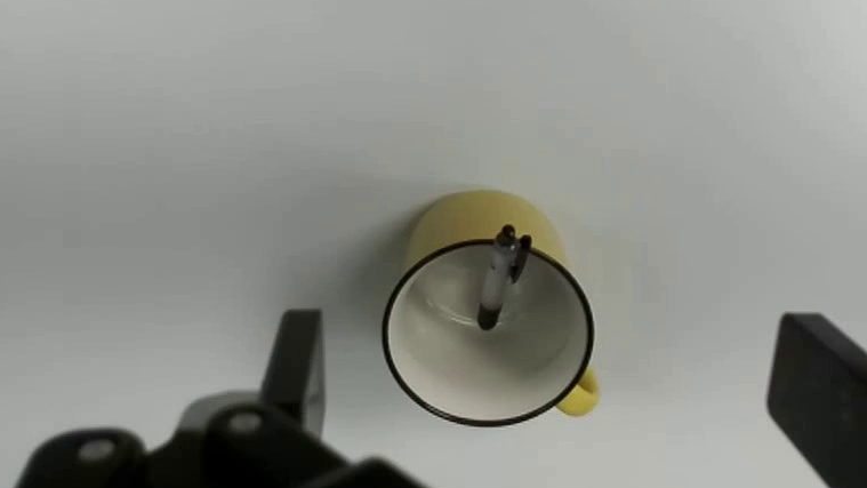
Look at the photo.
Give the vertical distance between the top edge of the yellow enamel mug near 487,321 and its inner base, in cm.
7.9 centimetres
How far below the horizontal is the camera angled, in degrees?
66 deg
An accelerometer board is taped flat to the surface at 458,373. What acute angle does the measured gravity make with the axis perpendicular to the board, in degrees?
85 deg
